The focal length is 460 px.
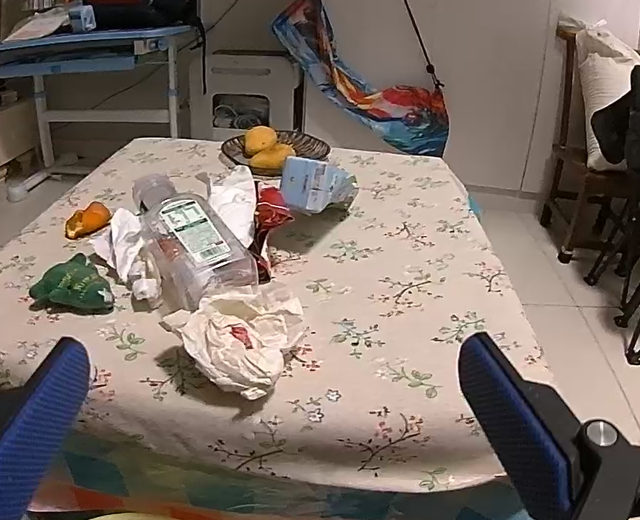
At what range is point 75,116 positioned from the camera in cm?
148.2

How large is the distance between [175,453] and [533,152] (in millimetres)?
1512

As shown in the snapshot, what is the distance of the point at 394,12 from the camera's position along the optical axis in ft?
4.000

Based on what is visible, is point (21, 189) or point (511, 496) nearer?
point (511, 496)

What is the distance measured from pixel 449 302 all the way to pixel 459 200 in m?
0.223

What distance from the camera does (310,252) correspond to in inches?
16.78

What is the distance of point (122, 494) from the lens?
33.5cm

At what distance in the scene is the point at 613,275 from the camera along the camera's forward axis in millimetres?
1213

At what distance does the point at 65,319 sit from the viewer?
30.7 cm

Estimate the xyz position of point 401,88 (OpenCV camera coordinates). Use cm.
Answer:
(26.2, -52.6, 132.4)

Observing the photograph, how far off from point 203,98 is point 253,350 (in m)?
1.321

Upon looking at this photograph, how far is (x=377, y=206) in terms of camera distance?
1.703 ft

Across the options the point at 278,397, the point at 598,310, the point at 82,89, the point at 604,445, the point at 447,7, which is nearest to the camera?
the point at 604,445

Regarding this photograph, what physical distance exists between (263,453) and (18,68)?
1.459 meters

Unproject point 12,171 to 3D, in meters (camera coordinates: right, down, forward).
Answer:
(-1.250, -0.339, 1.521)

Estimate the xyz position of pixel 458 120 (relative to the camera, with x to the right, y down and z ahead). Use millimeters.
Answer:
(459, -443, 1386)

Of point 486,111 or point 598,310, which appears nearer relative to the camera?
point 598,310

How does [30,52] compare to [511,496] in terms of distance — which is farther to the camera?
[30,52]

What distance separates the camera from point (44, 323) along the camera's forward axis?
0.975 ft

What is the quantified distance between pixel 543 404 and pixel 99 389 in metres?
0.263

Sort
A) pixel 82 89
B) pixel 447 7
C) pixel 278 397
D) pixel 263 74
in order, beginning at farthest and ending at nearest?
pixel 82 89 → pixel 263 74 → pixel 447 7 → pixel 278 397

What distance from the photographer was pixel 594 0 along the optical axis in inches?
44.23

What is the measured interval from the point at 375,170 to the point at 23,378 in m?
0.504
